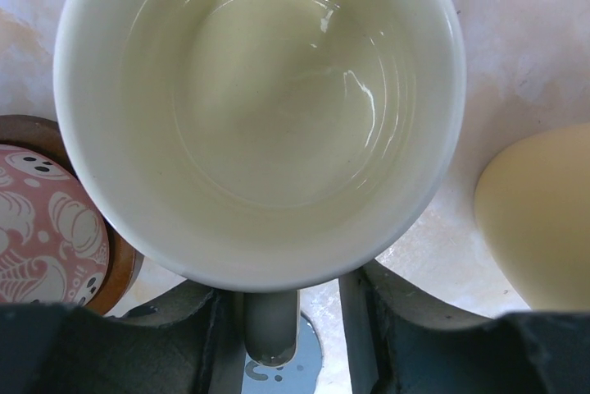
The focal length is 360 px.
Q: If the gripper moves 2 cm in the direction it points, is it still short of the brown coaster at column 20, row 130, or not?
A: yes
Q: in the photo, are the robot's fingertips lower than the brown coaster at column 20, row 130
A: yes
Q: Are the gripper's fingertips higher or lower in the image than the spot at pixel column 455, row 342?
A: higher
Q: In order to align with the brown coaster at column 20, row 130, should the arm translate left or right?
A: left
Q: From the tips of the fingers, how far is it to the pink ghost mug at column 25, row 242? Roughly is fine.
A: 10 cm
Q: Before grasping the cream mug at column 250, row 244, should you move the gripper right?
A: no
